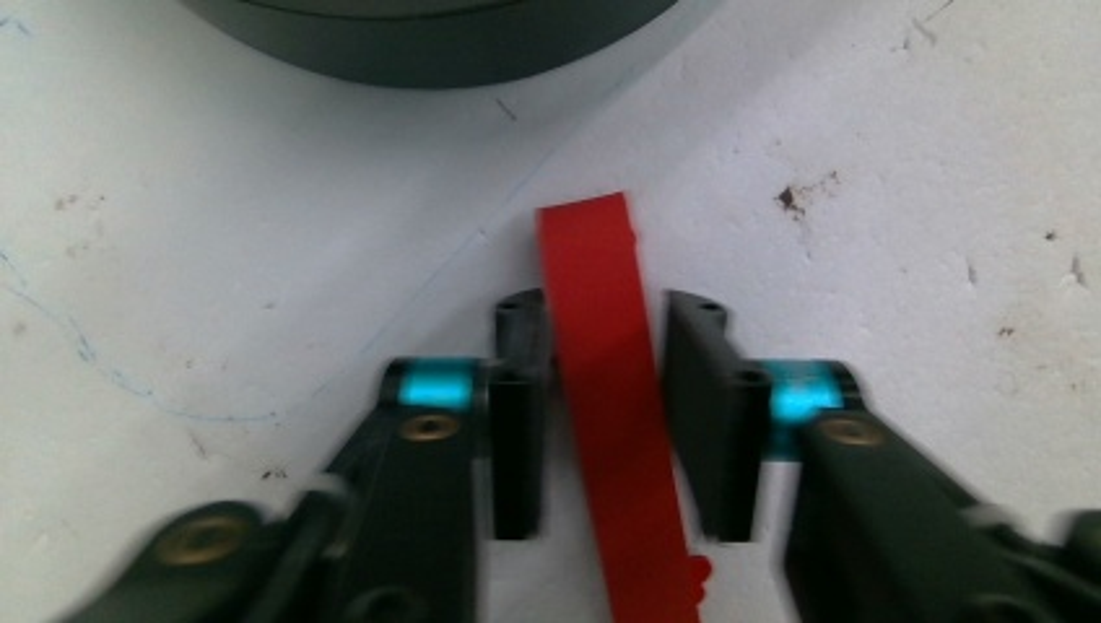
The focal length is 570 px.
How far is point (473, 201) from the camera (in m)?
0.109
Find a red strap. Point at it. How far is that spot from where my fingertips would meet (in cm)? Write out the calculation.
Where the fingertips would meet: pixel (598, 349), depth ≈ 11.4 cm
Red strap: pixel (585, 237), depth ≈ 8.9 cm
Ahead = object depth - fingertip depth = 8.9 - 11.4 = -2.5 cm
Right of the fingertips ≈ -0.4 cm
Down from the fingertips ≈ -1.9 cm
Distance = sqrt(ahead^2 + right^2 + down^2) = sqrt((-2.5)^2 + (-0.4)^2 + (-1.9)^2) = 3.2 cm
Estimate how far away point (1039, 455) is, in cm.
11.1
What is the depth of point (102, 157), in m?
0.109
